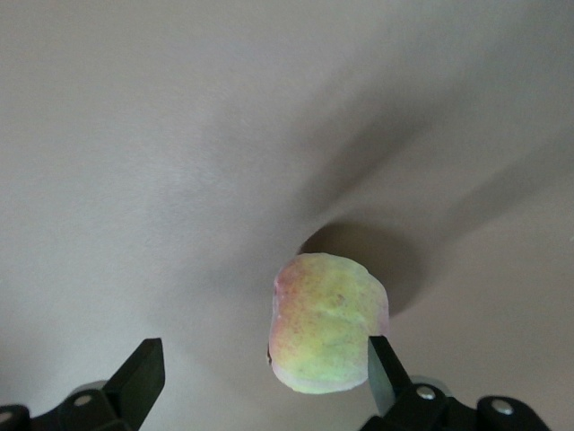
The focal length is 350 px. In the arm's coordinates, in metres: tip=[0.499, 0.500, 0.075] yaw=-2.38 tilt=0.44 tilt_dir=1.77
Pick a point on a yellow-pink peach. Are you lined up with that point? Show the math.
Yellow-pink peach: at (327, 335)
Where the gripper would land: (276, 317)
Error right in the picture ≈ 0.028 m
Error up in the picture ≈ 0.001 m
Picture right, in the arm's axes = (cos(yaw), sin(yaw)) = (cos(-2.38), sin(-2.38)) = (-0.724, -0.690)
Picture up, in the arm's axes = (-sin(yaw), cos(yaw)) = (0.690, -0.724)
Move = error right × picture right + error up × picture up = 0.028 × (-0.724, -0.690) + 0.001 × (0.690, -0.724) = (-0.020, -0.020) m
Goal = tip + move = (0.499, 0.500) + (-0.020, -0.020) = (0.479, 0.480) m
Distance to move = √((-0.020)² + (-0.020)²) = 0.028 m
Lined up (within 0.02 m)? 0.028 ≥ 0.02, so no
